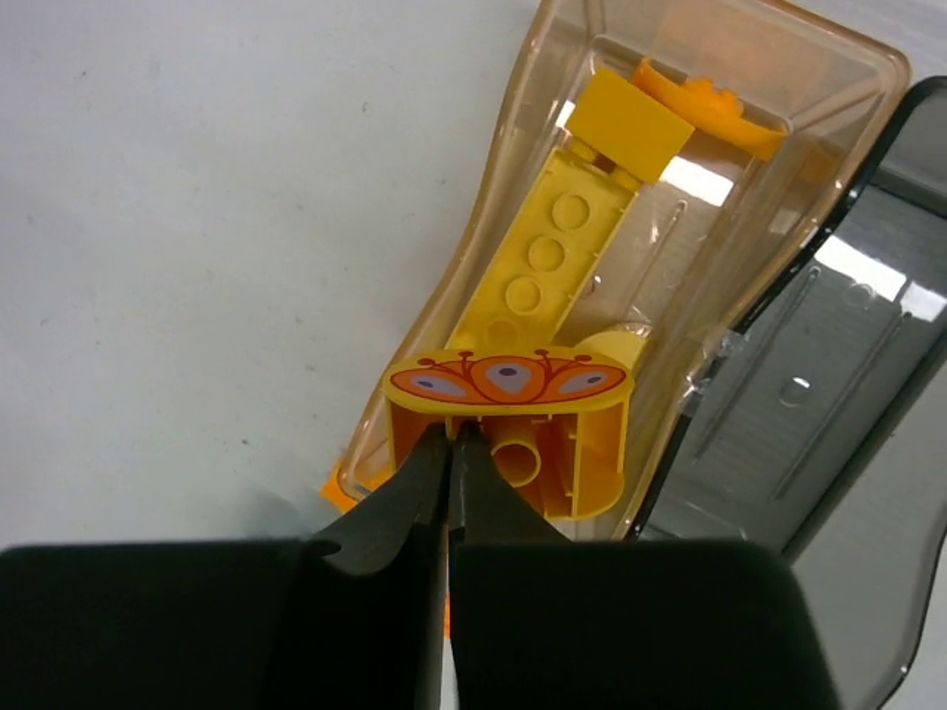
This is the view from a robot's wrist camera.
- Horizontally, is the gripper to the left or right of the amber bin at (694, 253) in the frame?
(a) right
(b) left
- (b)
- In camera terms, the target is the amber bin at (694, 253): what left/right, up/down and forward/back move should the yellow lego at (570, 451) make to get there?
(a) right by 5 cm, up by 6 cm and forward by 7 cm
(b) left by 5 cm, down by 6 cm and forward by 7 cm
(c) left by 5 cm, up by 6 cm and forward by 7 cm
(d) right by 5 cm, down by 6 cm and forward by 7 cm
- (a)
